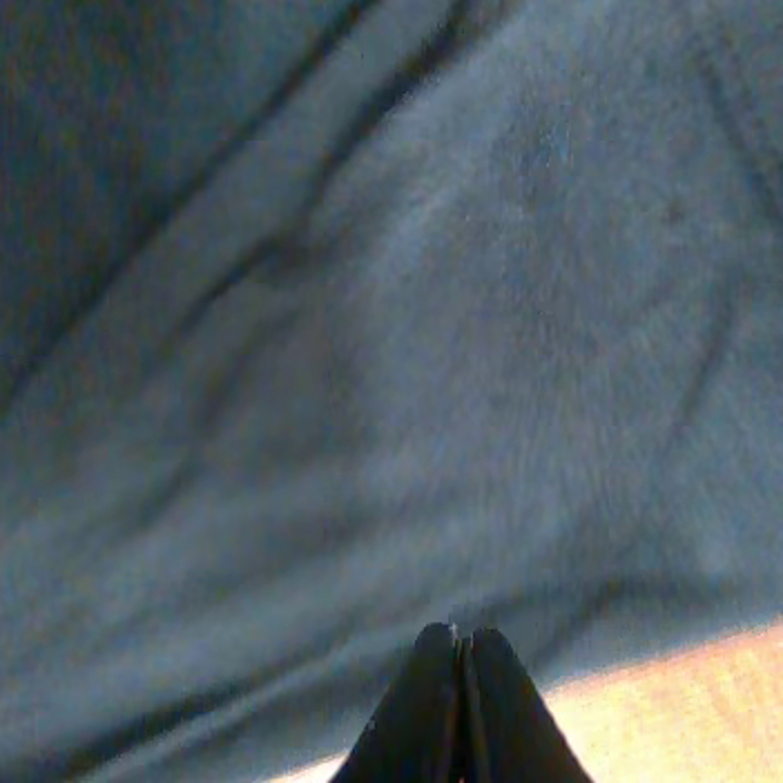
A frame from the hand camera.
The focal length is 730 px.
**Checking alignment with the dark fabric located at <329, 322>: does the arm go left or right?**
left

**How much does the wrist need to advance for the fingertips to be even with the dark fabric located at <329, 322>?**
approx. 0.080 metres

